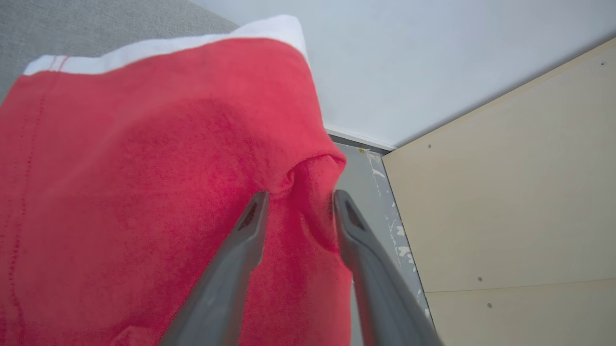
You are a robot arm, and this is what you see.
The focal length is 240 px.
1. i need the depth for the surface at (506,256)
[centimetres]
approximately 54.8 centimeters
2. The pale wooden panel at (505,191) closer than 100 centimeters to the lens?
yes
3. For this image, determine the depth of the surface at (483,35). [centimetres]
approximately 50.8 centimeters
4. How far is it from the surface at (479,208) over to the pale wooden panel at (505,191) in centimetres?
approximately 7.5 centimeters
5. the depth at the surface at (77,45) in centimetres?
approximately 15.6 centimeters
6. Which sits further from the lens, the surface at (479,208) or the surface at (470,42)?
the surface at (479,208)
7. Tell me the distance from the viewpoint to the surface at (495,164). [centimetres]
approximately 59.3 centimeters
